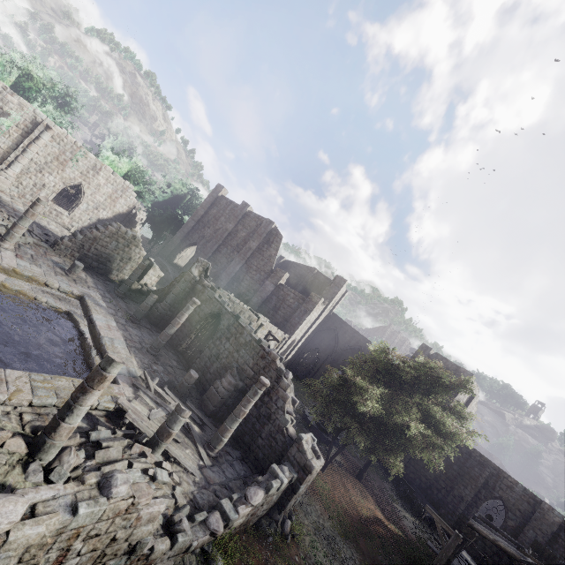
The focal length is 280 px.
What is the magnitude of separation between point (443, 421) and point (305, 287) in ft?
79.6

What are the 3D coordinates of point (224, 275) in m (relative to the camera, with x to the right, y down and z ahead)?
(-6.82, -0.78, 33.31)

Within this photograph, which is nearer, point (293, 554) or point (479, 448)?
point (293, 554)

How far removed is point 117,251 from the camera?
22078 mm

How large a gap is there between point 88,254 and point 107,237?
1.83m

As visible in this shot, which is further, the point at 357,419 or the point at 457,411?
the point at 457,411

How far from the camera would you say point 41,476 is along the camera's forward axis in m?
6.55

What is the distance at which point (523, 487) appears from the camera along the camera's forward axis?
2328cm

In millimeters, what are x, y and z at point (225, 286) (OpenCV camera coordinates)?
(-6696, 467, 33219)

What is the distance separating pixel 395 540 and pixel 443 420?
8459 mm

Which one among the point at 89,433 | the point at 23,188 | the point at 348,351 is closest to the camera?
the point at 89,433

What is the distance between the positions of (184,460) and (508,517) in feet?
91.9

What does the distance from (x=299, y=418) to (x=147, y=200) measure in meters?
37.9

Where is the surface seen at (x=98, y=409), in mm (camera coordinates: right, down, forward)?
(-6546, 4505, 10047)

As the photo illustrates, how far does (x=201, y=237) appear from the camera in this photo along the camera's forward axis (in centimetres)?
3612

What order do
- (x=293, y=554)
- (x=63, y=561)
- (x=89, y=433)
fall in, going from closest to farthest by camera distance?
(x=63, y=561) → (x=89, y=433) → (x=293, y=554)

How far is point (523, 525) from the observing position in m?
22.2

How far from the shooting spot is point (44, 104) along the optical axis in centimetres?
2469

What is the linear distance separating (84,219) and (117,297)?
42.2 ft

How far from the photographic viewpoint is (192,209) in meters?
46.1

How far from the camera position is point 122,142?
72875 millimetres

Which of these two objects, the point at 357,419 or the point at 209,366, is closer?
the point at 209,366

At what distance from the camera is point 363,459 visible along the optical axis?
90.4 feet
